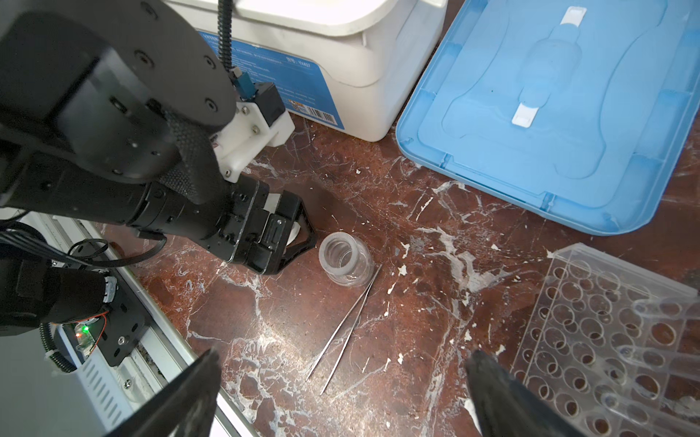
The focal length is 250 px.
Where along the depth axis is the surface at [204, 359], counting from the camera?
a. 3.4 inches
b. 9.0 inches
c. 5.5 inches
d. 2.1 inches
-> a.
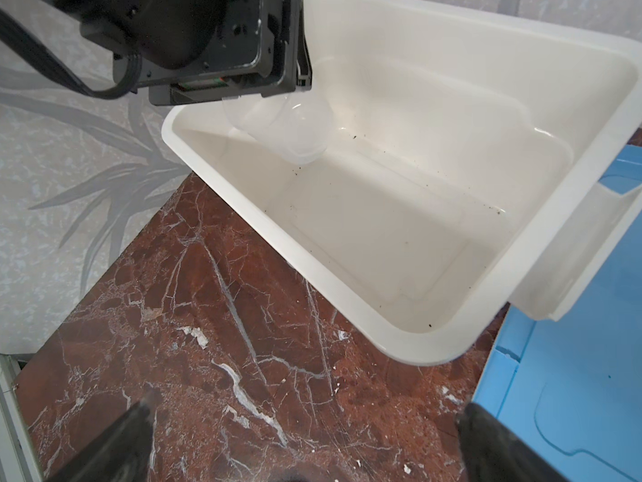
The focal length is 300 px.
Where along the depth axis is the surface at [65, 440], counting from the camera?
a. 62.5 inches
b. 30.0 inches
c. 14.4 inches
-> c.
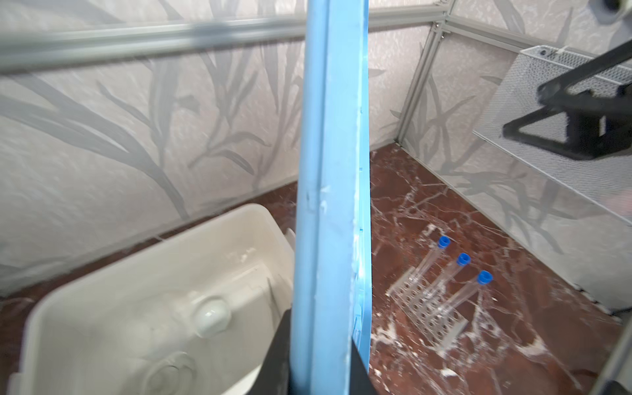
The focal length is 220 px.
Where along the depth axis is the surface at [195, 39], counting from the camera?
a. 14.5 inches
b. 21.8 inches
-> a.
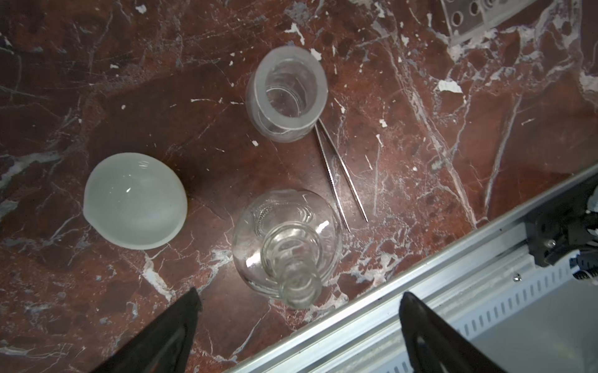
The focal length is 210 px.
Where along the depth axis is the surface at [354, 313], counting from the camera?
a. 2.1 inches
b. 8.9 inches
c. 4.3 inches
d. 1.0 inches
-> b.
